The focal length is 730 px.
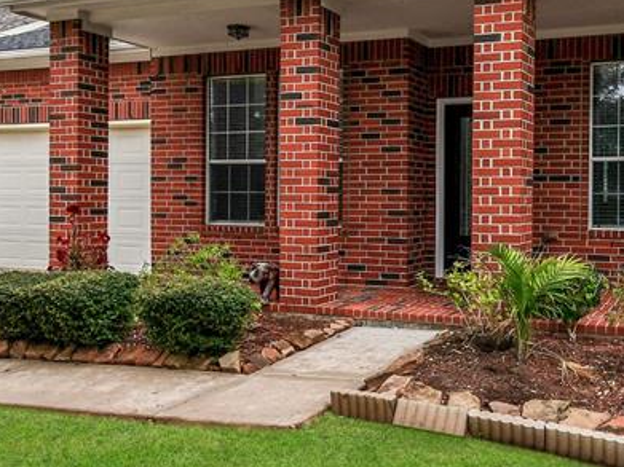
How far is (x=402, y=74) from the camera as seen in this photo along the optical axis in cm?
862

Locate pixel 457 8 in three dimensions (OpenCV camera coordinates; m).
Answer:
(1.58, -2.43, 7.56)

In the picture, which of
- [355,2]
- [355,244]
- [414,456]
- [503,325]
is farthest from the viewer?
[355,244]

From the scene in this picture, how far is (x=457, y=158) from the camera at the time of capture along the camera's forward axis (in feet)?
30.2

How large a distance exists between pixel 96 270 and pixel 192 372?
230 centimetres

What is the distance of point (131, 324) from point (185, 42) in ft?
15.3

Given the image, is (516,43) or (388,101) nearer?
(516,43)

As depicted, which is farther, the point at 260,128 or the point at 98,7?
the point at 260,128

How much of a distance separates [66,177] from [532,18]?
5371mm

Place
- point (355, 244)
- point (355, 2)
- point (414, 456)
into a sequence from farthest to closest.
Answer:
point (355, 244) → point (355, 2) → point (414, 456)

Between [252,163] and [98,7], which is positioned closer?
[98,7]

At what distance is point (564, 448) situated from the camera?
147 inches

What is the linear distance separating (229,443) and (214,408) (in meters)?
0.60

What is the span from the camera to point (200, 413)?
4725mm

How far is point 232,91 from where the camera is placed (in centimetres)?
998

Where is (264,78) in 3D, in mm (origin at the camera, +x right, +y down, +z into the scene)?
(-552, -2038, 9686)

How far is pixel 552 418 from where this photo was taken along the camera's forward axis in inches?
158

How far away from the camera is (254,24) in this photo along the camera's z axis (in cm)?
881

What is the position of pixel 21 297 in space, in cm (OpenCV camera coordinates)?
(-229, 50, 660)

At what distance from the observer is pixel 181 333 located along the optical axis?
19.5 ft

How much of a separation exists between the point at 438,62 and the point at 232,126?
2894 millimetres

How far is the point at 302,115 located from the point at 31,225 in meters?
6.77

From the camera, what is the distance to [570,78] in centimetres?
804
